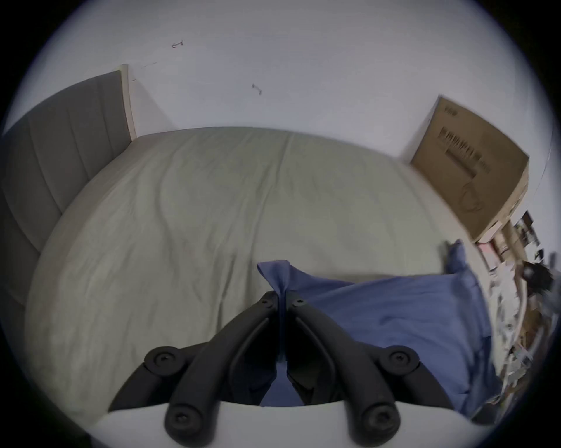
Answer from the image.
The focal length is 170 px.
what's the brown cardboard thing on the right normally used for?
It's normally used for packing, storing or shipping goods.
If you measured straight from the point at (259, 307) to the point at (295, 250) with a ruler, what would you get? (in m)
0.155 m
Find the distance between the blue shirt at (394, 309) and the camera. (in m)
0.183 m
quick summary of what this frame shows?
A black gripper with a piece of blue fabric over a bed with a pale green cover, with a brown box and some clutter off to the right.
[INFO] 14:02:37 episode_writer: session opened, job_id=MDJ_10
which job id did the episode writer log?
The logged job id is MDJ_10.
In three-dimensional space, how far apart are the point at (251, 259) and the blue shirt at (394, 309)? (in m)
0.220 m
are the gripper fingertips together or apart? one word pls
Together.
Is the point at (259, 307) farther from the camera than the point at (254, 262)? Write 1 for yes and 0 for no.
0
